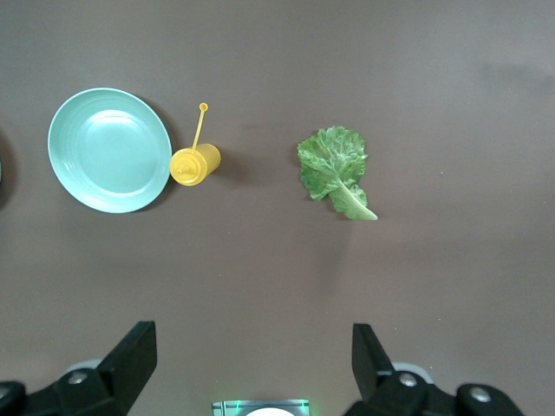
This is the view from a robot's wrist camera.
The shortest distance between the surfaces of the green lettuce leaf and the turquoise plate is 20 cm.
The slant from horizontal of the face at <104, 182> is 4 degrees.
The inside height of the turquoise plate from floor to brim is 2 cm.
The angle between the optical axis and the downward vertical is 14 degrees.
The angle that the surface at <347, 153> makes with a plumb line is 75 degrees.
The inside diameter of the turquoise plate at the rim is 19 cm.
